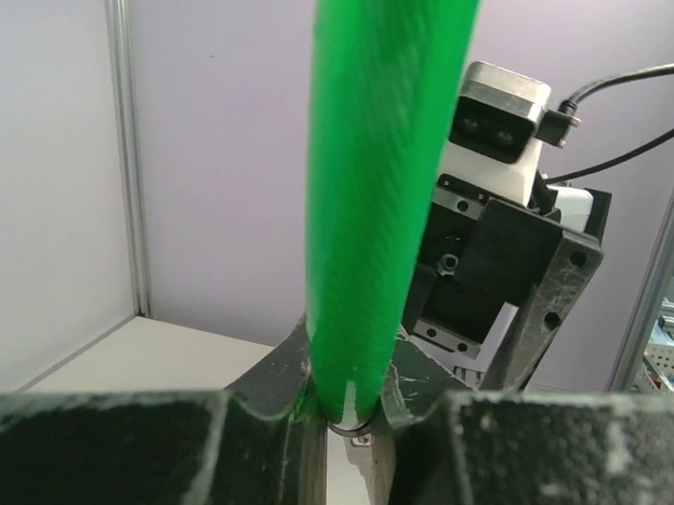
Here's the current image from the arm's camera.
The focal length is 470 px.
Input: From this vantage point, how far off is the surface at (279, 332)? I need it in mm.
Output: 1036mm
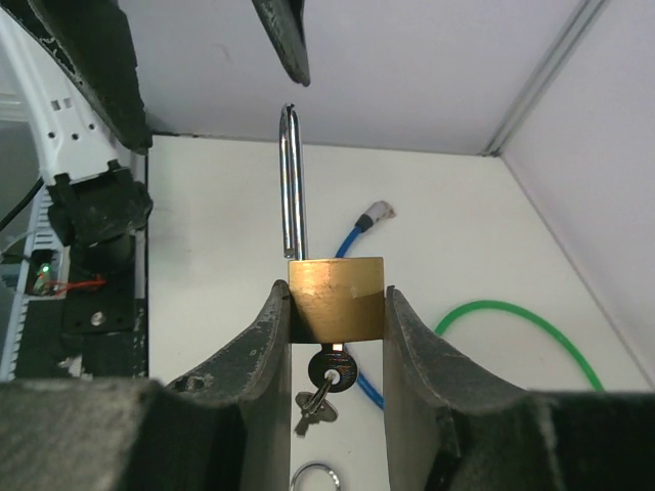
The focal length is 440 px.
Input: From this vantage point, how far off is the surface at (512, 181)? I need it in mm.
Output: 901mm
